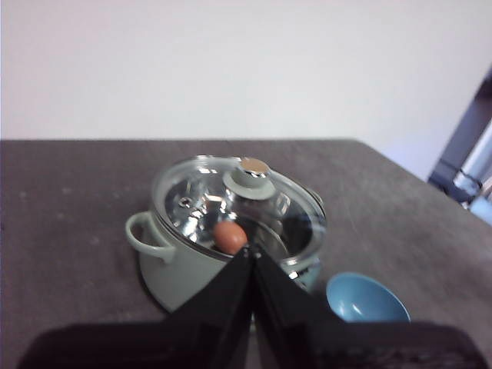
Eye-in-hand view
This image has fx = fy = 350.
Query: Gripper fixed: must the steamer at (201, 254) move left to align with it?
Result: nope
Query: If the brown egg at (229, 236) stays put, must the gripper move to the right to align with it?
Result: nope
